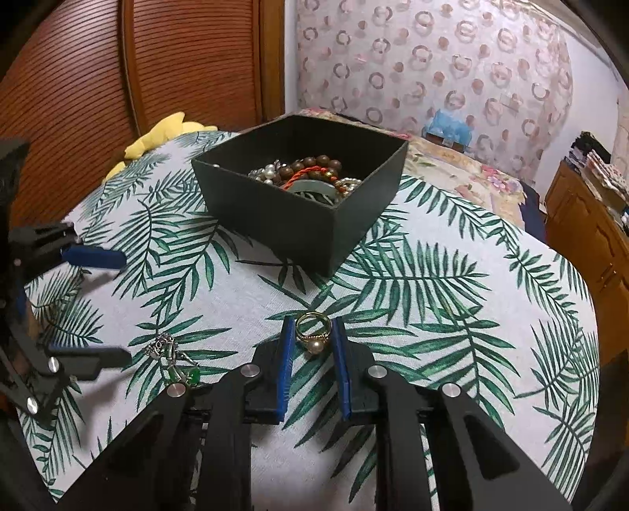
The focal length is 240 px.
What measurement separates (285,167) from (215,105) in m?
1.067

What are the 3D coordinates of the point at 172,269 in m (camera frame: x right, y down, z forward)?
(-0.106, 0.003, 0.161)

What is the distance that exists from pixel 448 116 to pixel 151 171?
1956 millimetres

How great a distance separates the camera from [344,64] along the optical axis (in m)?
1.473

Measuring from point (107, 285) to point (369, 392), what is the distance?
0.210m

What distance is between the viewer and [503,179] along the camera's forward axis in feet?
2.938

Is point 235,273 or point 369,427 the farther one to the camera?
point 235,273

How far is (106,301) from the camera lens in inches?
5.52

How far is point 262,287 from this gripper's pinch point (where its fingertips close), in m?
0.046

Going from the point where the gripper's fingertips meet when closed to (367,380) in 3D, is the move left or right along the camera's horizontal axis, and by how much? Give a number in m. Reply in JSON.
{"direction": "right", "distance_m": 0.018}

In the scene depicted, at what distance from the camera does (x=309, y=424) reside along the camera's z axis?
0.099 meters

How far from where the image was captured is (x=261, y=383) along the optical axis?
7.6 cm

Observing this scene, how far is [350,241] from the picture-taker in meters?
0.154

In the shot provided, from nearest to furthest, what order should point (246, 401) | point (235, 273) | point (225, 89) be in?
point (246, 401), point (235, 273), point (225, 89)

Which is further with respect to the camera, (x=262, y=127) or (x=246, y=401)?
(x=262, y=127)

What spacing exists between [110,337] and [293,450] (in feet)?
0.471

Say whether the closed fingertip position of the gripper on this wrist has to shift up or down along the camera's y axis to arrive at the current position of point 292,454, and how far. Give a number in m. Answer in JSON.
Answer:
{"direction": "down", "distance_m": 0.053}

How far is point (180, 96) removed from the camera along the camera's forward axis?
28.40 inches

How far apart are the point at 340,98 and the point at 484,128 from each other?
4.017 feet

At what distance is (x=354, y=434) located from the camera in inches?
3.75

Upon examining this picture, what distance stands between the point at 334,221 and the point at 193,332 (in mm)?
104

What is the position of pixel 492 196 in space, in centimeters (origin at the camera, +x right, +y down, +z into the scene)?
(76.2, -29.1, 79.2)

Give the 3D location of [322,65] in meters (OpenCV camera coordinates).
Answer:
(0.084, -1.718, 1.564)

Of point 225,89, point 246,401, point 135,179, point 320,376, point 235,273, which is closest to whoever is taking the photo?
point 246,401

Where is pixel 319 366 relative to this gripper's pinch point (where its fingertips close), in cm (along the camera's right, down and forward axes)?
(0.2, 1.6, -1.0)

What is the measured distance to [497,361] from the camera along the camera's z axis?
111 mm

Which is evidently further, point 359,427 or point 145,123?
point 145,123
